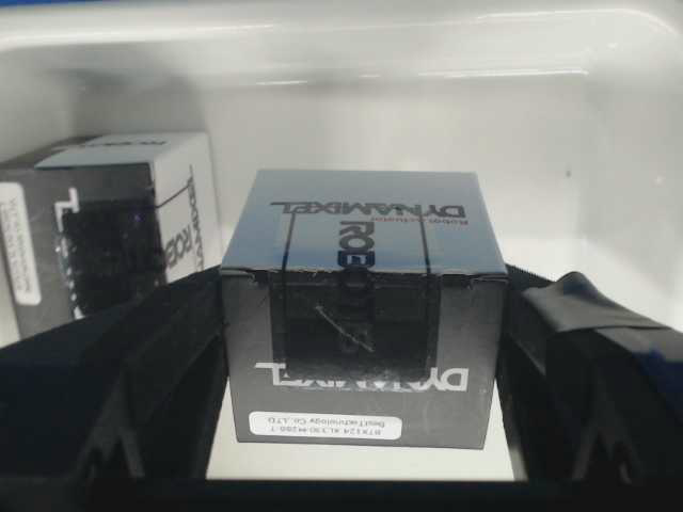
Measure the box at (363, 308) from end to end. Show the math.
Actual size ≈ 5.6 cm
Edge pixels: (225, 306), (502, 311)
Size in the image = √((502 - 225)² + (311 - 306)²) = 277 px
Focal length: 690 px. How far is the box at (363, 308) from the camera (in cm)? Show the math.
Distance from the camera = focal length · actual size / size in the image = 690 · 5.6 / 277 = 13.9 cm
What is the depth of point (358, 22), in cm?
18.5
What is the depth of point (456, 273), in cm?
13.6
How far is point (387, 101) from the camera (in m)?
0.226
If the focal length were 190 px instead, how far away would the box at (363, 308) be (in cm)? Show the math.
Distance from the camera = focal length · actual size / size in the image = 190 · 5.6 / 277 = 3.8 cm
